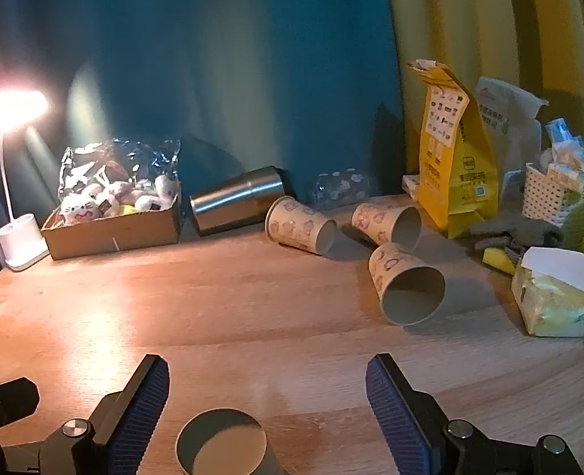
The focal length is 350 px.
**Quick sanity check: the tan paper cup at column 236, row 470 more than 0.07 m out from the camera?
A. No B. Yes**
B.

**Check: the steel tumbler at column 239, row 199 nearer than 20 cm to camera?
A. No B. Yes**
A.

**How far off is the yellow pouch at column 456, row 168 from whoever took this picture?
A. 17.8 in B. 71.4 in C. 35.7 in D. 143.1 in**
A.

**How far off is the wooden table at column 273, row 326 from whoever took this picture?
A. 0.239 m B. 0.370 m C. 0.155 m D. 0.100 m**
B.

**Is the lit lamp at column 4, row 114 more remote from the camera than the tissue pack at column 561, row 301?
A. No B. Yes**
B.

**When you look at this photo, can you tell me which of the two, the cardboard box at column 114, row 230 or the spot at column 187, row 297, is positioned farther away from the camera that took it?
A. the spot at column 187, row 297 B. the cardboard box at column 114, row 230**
B.

